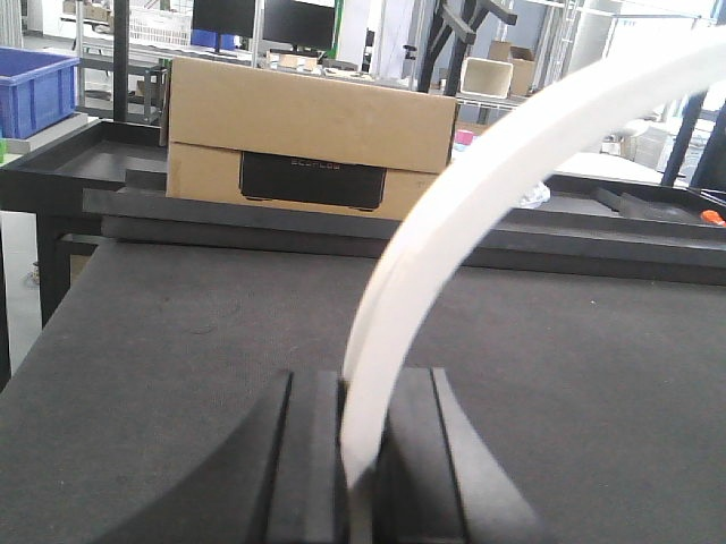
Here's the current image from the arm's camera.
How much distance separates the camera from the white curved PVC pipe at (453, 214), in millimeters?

87 mm

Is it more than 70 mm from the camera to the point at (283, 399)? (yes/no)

Yes

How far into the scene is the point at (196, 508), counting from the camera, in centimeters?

6.9 cm

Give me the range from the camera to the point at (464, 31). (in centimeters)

156.6 cm

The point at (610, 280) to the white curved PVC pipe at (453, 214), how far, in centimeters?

105.5 cm

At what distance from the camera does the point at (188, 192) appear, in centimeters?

88.6 cm

